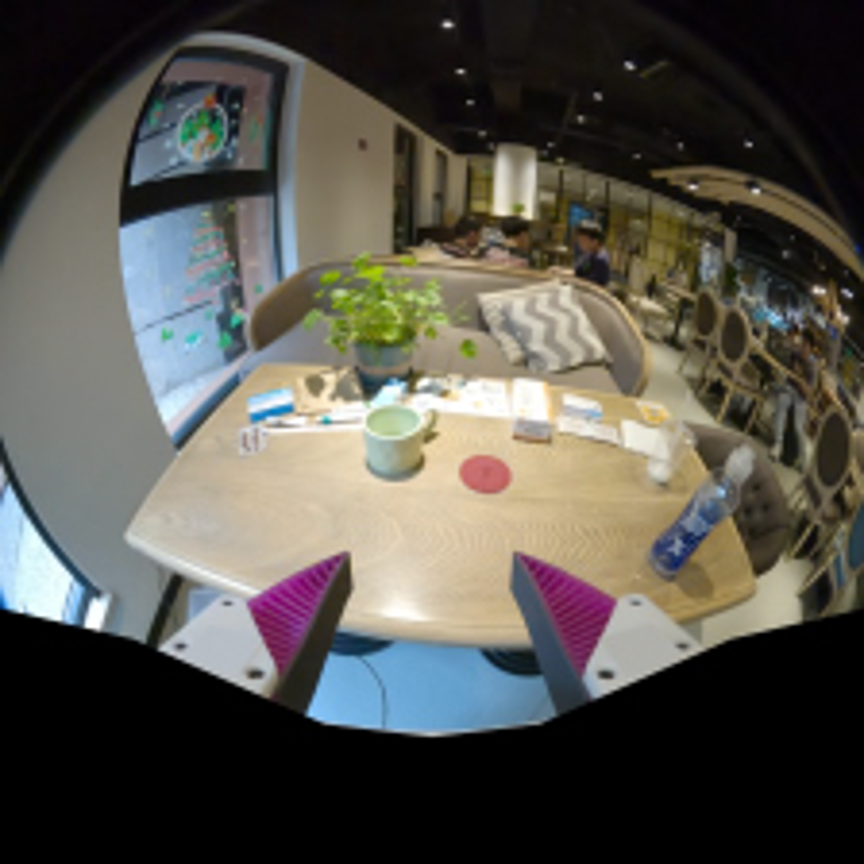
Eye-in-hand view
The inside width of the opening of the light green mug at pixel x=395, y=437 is 92 mm.
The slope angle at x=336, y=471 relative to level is 0°.
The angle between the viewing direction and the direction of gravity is 52°.
